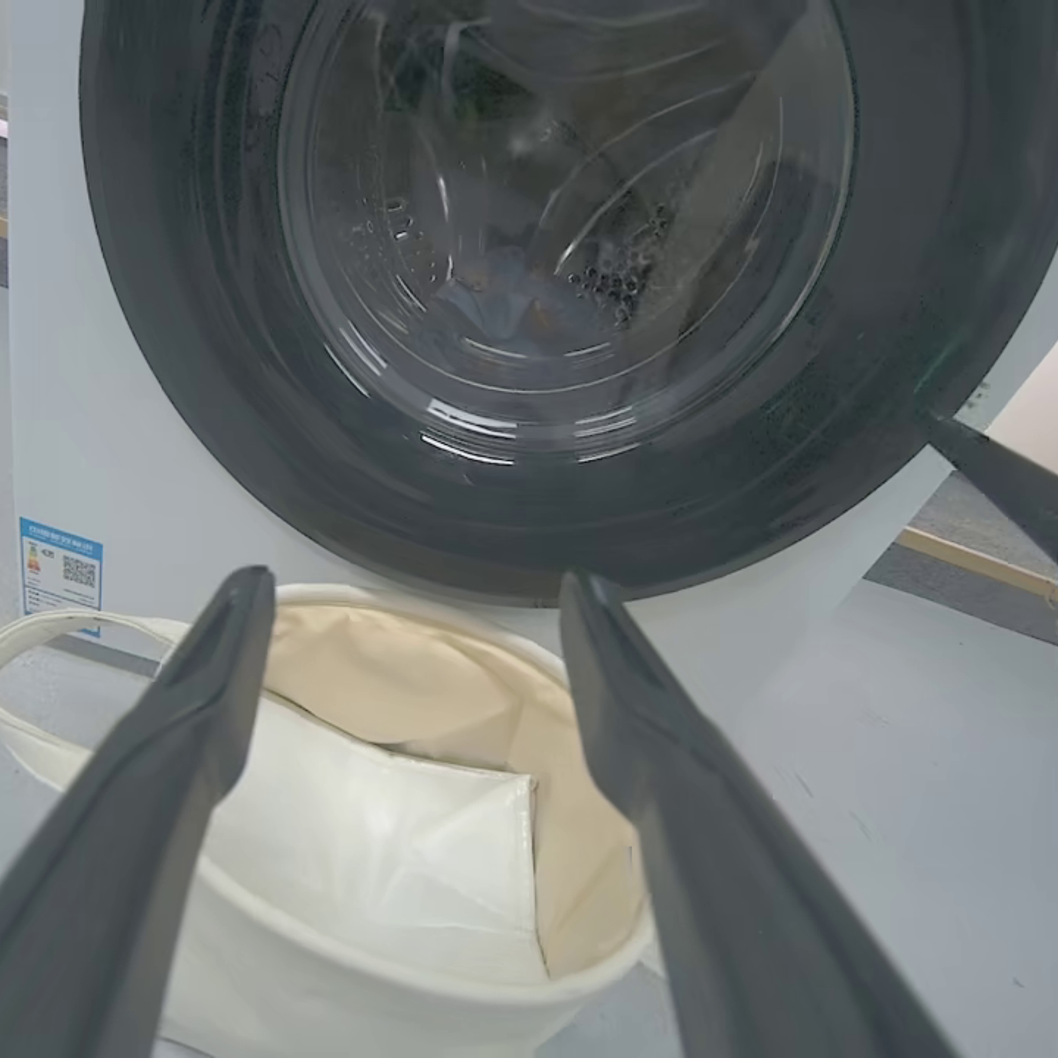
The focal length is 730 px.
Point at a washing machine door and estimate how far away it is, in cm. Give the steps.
Pixel: (916, 219)
Edges: (119, 301), (1029, 301)
Apparent size = 1029 - 119 = 910 px
Real size ~ 47.1 cm
Depth = focal length * real size / apparent size = 730 * 47.1 / 910 = 37.8 cm
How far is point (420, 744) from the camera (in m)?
0.57
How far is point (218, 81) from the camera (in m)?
0.36
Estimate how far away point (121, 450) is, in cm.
50.9
